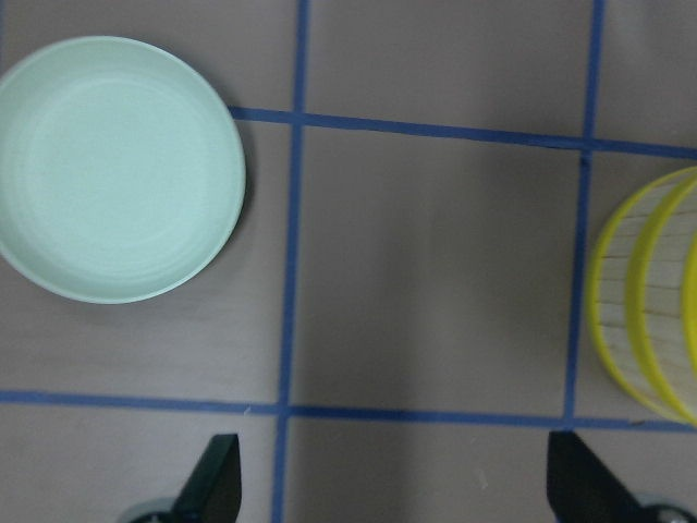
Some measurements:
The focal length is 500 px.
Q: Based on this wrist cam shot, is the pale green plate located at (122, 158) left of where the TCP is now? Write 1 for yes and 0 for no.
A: 1
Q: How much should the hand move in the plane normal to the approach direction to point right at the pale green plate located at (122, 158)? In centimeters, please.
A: left: 19.5; up: 11.5
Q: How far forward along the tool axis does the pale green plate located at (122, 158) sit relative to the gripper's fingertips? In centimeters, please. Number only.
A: 25.4
